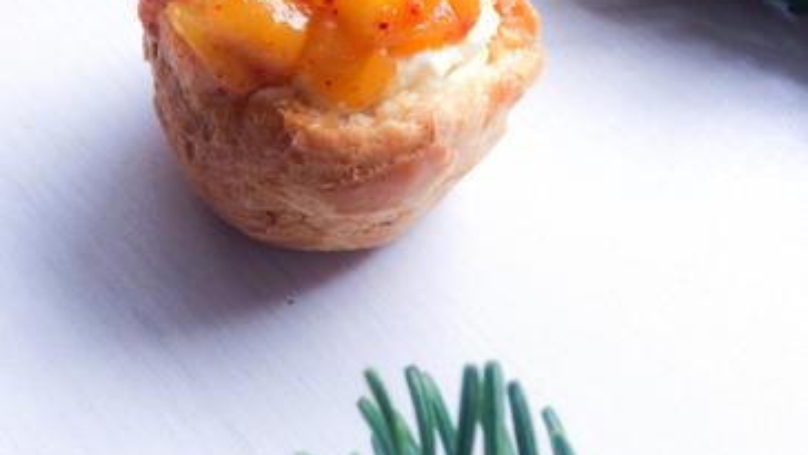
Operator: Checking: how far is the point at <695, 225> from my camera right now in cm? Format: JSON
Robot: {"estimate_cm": 34.7}
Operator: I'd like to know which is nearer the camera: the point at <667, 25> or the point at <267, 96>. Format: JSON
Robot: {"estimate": "point at <267, 96>"}
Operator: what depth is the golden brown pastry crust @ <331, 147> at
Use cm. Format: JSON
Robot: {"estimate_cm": 31.9}
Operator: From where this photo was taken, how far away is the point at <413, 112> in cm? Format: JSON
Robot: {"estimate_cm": 32.3}
